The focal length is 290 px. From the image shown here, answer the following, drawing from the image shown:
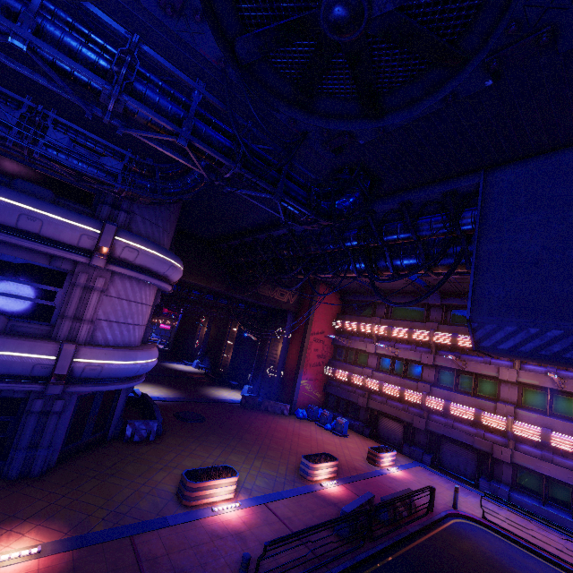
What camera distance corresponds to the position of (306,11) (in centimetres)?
488

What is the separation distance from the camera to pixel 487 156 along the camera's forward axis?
8.06 meters

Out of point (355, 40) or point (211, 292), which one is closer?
point (355, 40)

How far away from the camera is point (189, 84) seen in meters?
5.84

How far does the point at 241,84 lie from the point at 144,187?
5.56 m

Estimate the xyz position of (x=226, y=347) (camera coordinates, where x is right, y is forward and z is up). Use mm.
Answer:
(-7449, 35844, -7673)

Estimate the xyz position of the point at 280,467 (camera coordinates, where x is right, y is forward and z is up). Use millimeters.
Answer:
(-304, 14953, -9463)

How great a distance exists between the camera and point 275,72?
620cm

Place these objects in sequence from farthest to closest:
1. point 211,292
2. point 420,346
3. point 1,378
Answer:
1. point 211,292
2. point 420,346
3. point 1,378

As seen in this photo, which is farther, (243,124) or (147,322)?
(147,322)

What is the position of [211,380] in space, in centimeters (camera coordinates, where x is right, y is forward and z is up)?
(-864, 3309, -1091)

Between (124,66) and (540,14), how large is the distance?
21.2ft

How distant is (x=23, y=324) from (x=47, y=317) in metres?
0.73

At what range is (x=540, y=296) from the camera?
269 inches

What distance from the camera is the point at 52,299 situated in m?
10.9

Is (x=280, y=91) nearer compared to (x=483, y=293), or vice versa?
(x=280, y=91)

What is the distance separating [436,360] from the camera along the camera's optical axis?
21578mm

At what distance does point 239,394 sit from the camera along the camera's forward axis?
2945 cm

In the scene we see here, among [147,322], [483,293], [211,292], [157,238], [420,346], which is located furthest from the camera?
[211,292]

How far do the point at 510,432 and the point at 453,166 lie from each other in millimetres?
16929

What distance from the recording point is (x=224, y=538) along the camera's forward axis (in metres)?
9.15

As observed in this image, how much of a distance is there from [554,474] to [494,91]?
19893 millimetres

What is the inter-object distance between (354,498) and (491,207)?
1360 cm
